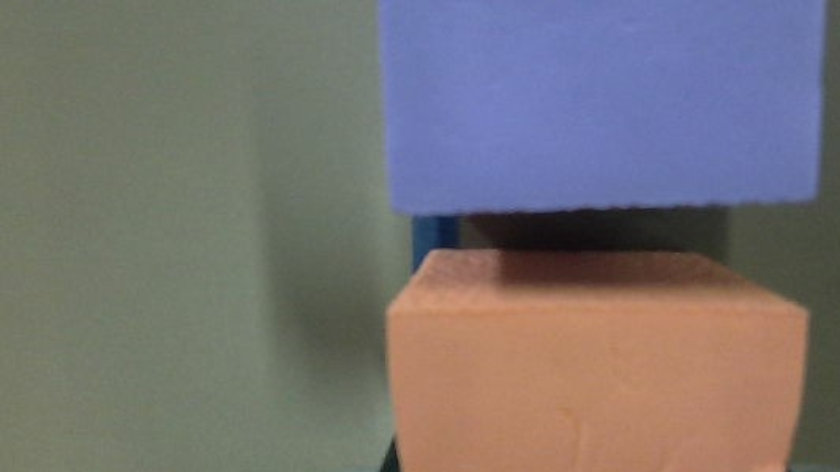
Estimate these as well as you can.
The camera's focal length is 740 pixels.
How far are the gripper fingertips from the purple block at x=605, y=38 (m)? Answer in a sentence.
From the fingertips, the distance to the purple block at x=605, y=38 comes to 0.090 m.
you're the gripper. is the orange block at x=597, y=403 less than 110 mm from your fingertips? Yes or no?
Yes
